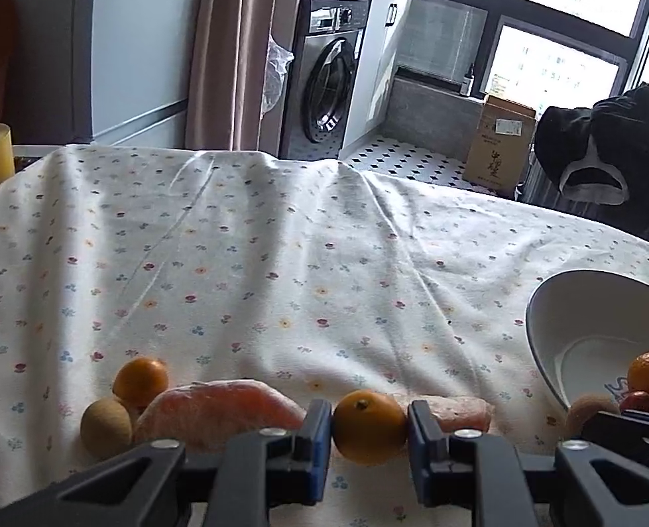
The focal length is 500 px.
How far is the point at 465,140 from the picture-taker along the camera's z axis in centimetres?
262.5

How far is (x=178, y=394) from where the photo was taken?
221mm

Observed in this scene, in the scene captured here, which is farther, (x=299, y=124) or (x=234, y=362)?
(x=299, y=124)

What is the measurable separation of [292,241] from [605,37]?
8.663 ft

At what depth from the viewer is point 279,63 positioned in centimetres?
139.8

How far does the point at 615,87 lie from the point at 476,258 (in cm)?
256.9

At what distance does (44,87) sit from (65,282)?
2.597 feet

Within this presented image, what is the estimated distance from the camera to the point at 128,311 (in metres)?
0.288

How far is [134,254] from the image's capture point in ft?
1.102

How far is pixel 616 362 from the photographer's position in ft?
0.995

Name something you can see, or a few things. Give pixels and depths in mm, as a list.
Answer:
- small orange [140, 377]: 226 mm
- brown round fruit [106, 427]: 197 mm

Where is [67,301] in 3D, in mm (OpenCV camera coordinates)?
(-154, 21, 267)

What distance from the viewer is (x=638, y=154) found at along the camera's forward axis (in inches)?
39.42

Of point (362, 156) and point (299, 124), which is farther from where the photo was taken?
point (362, 156)

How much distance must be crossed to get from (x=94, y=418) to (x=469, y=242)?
338mm

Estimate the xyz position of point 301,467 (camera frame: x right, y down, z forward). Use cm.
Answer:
(-0.5, 4.3, 9.9)

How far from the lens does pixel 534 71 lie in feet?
8.080
